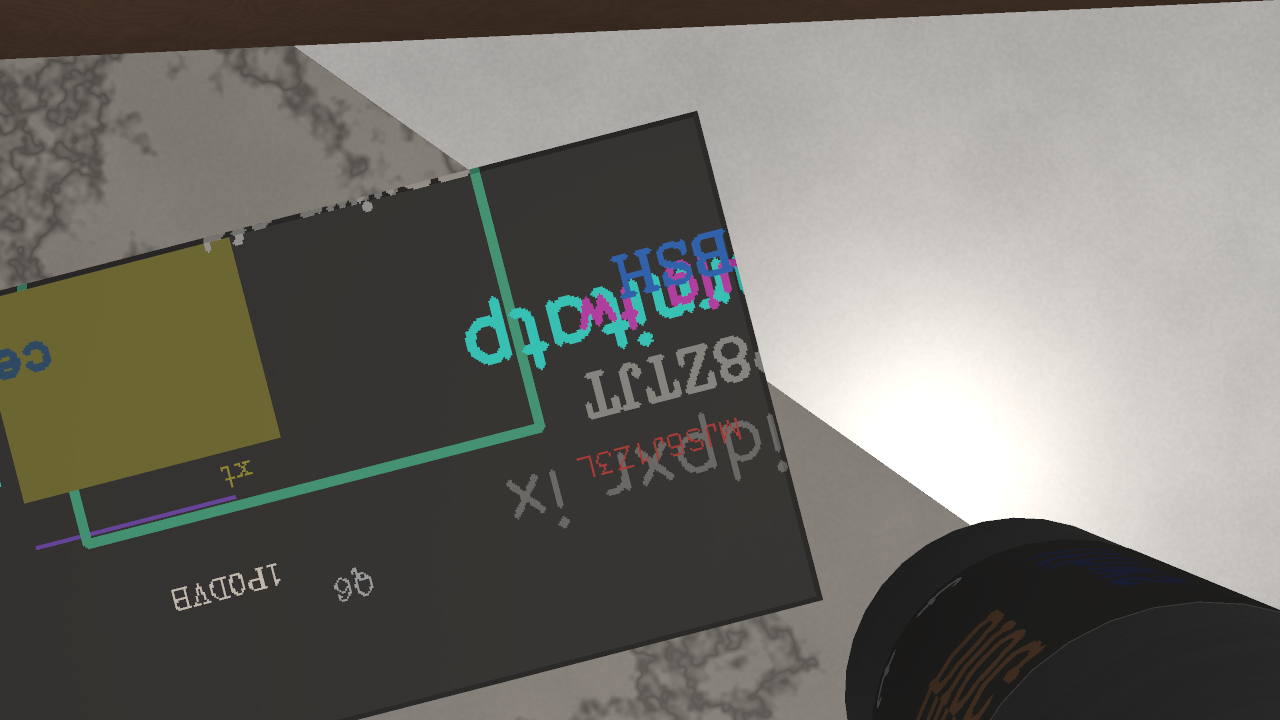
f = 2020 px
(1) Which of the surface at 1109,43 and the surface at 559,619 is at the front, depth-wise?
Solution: the surface at 559,619
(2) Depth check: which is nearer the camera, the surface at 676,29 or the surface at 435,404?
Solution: the surface at 435,404
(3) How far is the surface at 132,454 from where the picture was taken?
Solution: around 27.2cm
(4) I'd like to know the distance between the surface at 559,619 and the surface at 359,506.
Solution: around 3.1cm
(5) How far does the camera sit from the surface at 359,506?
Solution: around 27.2cm
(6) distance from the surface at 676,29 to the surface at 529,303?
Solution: around 9.1cm
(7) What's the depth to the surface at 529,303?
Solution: around 27.2cm
